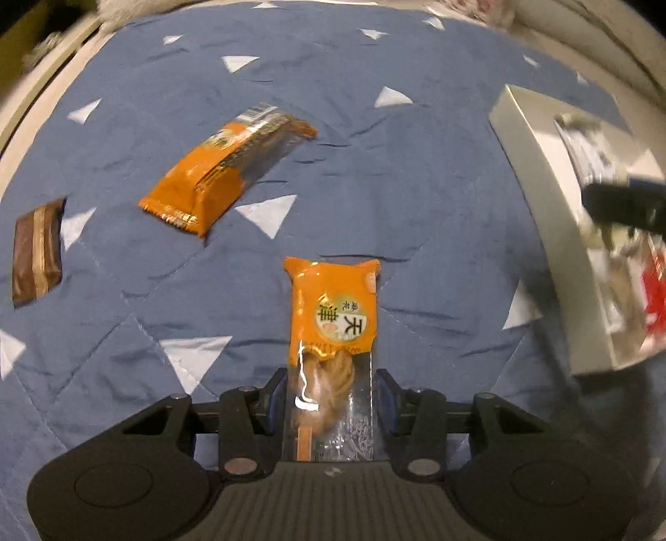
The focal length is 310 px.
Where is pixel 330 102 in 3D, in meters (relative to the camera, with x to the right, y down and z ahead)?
(-0.001, -0.185, 0.241)

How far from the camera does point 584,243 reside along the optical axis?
169mm

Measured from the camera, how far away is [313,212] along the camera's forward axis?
0.206 metres

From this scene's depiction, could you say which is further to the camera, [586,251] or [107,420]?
[586,251]

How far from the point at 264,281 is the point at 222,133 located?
0.110 m

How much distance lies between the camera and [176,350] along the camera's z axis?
0.159 meters

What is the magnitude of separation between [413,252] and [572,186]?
22.7cm

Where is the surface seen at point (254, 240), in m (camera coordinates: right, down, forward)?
(-0.049, -0.040, 0.191)

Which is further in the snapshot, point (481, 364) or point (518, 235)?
point (518, 235)

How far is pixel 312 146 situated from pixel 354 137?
0.037 meters

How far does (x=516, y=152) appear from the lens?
232 millimetres

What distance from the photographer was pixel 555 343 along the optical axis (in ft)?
0.629

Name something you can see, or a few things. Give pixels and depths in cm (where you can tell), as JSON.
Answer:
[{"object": "brown striped bar", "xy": [38, 254]}, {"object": "orange twist-snack packet", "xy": [333, 316], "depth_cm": 15.5}]

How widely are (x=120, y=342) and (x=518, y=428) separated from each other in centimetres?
19.8

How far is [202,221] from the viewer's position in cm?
17.7

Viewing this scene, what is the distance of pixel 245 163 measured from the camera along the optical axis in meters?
0.189

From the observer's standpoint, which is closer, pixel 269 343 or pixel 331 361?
pixel 331 361

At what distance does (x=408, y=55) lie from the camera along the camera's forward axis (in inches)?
10.88
